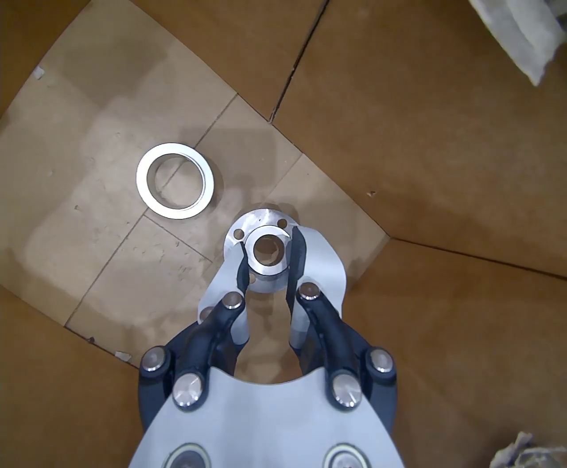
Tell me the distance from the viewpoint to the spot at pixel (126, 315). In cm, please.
Maybe 17 cm.
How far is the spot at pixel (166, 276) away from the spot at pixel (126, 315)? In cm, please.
About 4 cm, straight-line.
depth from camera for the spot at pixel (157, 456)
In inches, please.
Roughly 2 in from the viewpoint.
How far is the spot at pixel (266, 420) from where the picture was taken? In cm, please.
I'd estimate 6 cm.
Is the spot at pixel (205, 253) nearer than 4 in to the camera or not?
no
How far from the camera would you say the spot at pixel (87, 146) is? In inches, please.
6 in, roughly.
